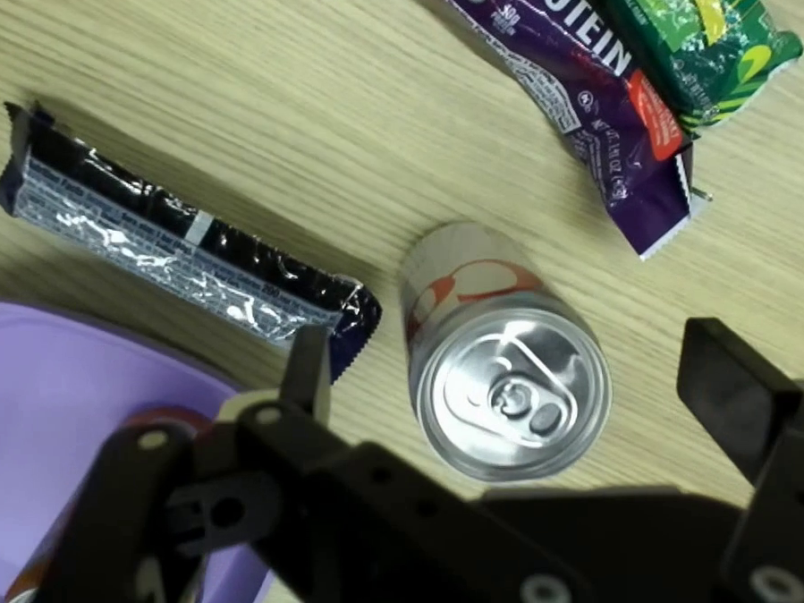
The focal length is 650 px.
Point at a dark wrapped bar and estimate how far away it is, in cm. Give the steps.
Position in the image: (181, 259)
Edge pixels: (10, 150), (361, 348)
Size in the image = √((361 − 10)² + (348 − 150)²) = 403 px
True size ≈ 15.6 cm
Distance = focal length × true size / size in the image = 650 × 15.6 / 403 = 25.2 cm
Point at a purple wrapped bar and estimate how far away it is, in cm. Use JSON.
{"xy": [573, 84], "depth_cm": 23.9}
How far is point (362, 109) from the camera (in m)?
0.258
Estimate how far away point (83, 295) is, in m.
0.278
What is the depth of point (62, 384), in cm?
28.6
